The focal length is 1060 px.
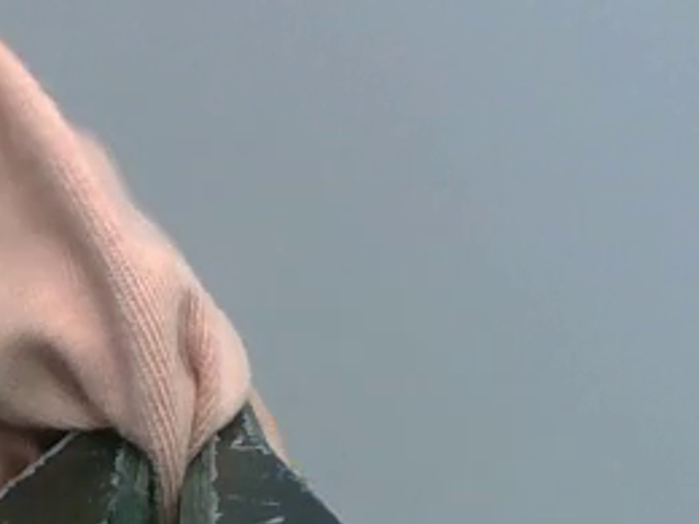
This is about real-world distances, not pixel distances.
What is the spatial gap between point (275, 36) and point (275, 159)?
2.47 inches

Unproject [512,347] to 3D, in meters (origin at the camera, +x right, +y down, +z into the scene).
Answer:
(0.087, 0.046, 0.584)

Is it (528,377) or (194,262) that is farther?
(528,377)

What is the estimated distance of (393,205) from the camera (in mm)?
523

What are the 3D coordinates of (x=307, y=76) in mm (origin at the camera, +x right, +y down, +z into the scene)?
(-20, -84, 477)

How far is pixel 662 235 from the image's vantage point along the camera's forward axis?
55.0cm

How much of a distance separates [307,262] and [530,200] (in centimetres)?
11.4

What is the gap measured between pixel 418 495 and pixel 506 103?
267 mm

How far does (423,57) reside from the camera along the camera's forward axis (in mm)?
478

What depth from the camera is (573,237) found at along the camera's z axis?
0.545 meters

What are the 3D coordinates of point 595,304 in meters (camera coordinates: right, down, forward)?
(0.128, 0.022, 0.573)

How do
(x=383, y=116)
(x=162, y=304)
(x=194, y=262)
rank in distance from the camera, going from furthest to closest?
(x=194, y=262), (x=383, y=116), (x=162, y=304)

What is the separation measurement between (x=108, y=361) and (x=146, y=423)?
0.010 meters

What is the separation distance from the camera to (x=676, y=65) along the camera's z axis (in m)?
0.500

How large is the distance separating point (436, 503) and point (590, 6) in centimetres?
32.1

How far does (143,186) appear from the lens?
50.2cm

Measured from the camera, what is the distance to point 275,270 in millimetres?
538

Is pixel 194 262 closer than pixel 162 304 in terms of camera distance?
No

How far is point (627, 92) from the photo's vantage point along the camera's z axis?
502 mm

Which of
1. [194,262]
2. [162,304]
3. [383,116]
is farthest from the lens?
[194,262]

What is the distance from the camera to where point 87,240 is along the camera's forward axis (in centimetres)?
11.9

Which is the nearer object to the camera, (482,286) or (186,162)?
(186,162)

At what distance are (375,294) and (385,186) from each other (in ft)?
0.214
